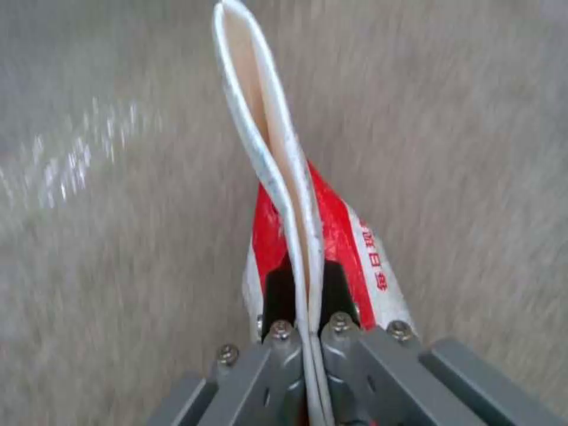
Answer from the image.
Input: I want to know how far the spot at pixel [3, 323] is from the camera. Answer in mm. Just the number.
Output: 152
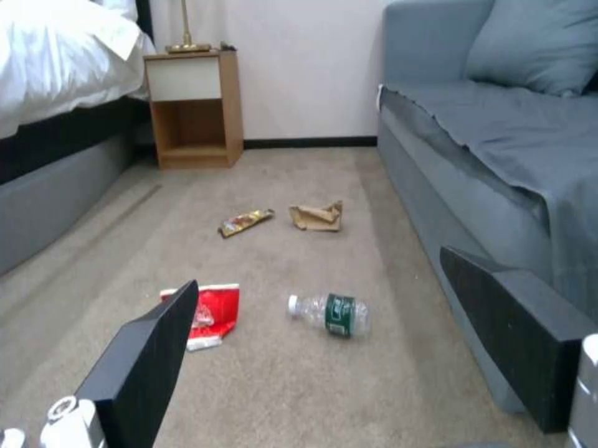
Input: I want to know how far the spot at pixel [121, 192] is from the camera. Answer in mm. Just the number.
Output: 1370
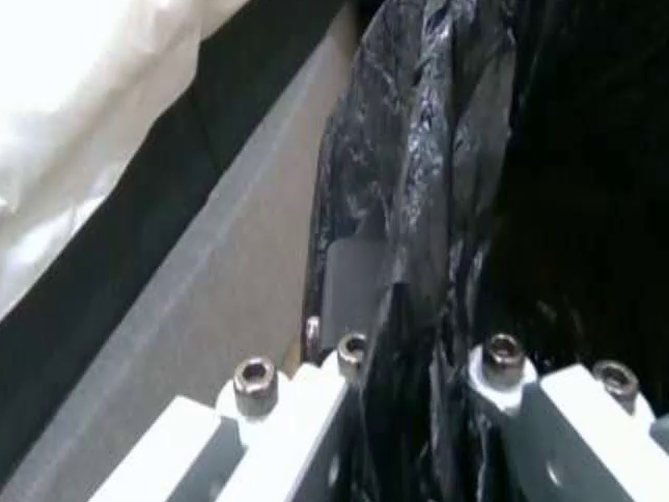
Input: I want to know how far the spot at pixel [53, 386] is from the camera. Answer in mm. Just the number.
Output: 380
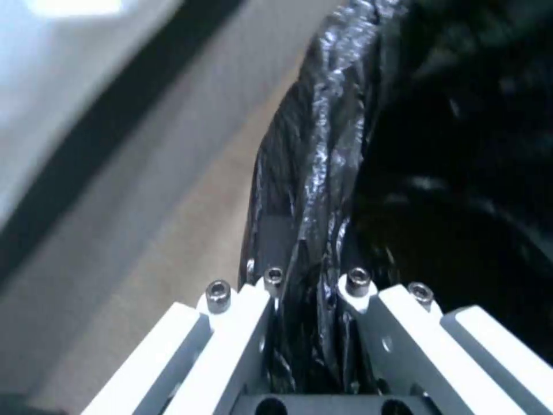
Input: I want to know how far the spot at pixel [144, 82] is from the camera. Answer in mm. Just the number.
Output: 324
